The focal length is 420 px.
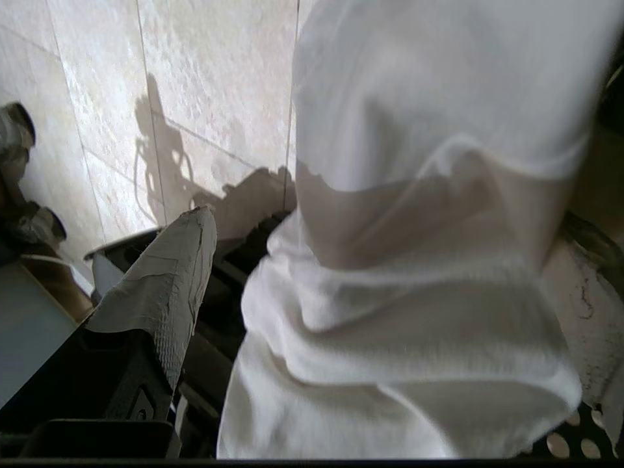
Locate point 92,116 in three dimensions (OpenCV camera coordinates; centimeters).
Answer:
(-49.2, -26.5, 98.9)

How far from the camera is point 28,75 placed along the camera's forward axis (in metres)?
1.12

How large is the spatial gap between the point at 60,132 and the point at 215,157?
64.5 cm

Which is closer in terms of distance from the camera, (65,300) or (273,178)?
(273,178)

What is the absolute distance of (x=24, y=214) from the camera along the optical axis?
1.52 meters

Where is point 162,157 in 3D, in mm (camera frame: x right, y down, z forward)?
(-295, -152, 868)

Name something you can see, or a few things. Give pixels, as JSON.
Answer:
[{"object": "white garment", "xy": [413, 311]}]

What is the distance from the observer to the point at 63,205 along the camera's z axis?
139.4 centimetres

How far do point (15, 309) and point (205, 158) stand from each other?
1136mm

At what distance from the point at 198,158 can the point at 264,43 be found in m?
0.29

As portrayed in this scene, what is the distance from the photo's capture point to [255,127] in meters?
0.64

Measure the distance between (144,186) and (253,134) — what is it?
0.43 metres

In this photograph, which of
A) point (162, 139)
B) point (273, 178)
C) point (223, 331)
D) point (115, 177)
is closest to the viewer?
point (223, 331)

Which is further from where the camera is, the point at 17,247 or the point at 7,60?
the point at 17,247

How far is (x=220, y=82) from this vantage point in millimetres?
649

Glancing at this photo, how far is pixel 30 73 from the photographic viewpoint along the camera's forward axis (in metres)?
1.10

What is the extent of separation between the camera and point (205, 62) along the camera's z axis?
2.137ft

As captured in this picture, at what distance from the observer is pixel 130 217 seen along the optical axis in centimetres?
109.7
